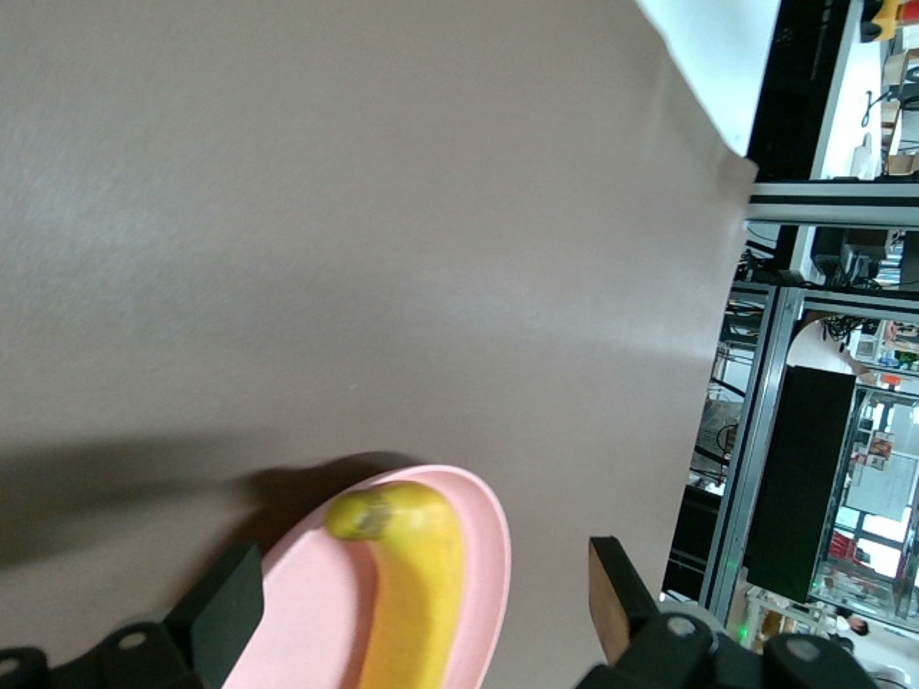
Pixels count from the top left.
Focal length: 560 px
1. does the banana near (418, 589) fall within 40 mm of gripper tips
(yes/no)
no
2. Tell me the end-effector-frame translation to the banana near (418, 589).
7 mm left; 50 mm down; 64 mm forward
